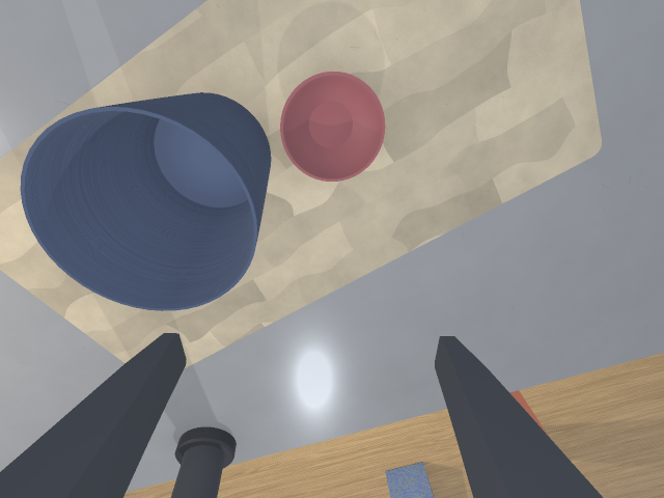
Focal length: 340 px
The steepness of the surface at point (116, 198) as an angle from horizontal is 88°.
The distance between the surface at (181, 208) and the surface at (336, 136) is 164 mm.
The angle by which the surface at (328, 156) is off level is 40°.
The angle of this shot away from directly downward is 29°.
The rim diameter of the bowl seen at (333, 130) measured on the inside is 87 mm.
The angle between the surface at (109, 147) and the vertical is 2°.
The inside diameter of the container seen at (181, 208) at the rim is 117 mm.
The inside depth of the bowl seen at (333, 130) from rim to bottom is 28 mm.
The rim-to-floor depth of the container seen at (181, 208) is 158 mm.
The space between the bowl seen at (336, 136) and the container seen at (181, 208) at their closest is 15 mm.
